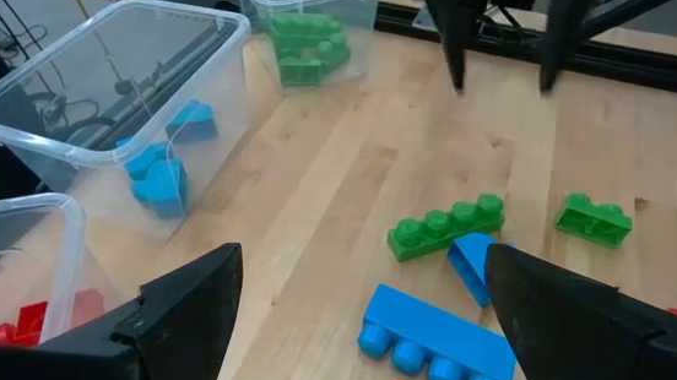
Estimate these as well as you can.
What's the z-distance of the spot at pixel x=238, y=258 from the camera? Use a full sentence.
The picture puts the spot at pixel x=238, y=258 at a depth of 4.1 inches.

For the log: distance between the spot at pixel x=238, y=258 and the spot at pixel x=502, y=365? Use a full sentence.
From the spot at pixel x=238, y=258 to the spot at pixel x=502, y=365 it is 11.9 inches.

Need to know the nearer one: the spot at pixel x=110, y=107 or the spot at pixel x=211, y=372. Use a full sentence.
Of the spot at pixel x=110, y=107 and the spot at pixel x=211, y=372, the one in front from the camera's view is the spot at pixel x=211, y=372.

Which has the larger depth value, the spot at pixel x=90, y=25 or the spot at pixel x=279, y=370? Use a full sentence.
Of the spot at pixel x=90, y=25 and the spot at pixel x=279, y=370, the one sitting further away is the spot at pixel x=90, y=25.

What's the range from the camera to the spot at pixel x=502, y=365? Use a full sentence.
The spot at pixel x=502, y=365 appears at a camera distance of 12.9 inches.

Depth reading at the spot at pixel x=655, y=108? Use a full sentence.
From the lens, the spot at pixel x=655, y=108 is about 23.9 inches away.

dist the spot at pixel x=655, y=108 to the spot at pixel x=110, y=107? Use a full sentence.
The segment joining the spot at pixel x=655, y=108 and the spot at pixel x=110, y=107 has a length of 30.3 inches.

